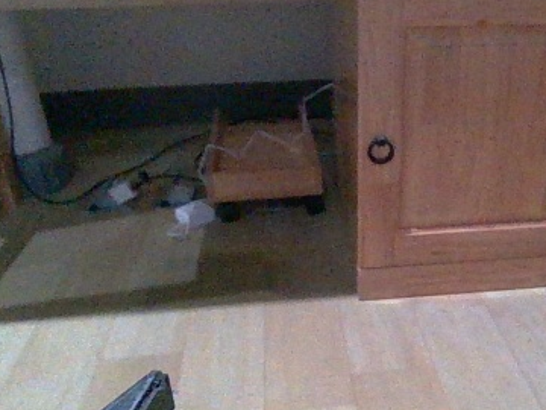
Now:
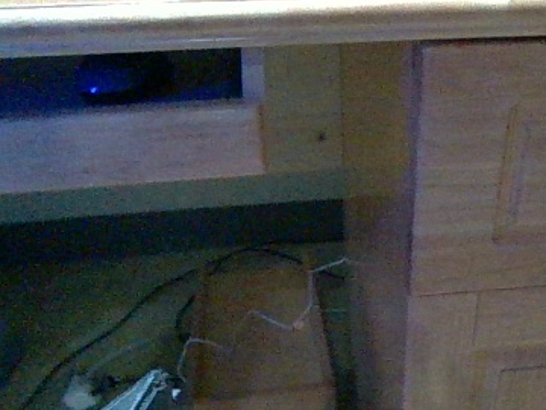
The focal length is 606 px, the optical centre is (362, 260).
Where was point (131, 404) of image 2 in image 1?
on the gripper
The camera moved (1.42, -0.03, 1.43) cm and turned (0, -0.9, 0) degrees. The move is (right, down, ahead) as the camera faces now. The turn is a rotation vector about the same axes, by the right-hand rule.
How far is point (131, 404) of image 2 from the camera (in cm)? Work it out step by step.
Same point in image 1: it moves with the camera, so can't triangulate
Estimated depth ~ 8.8 cm
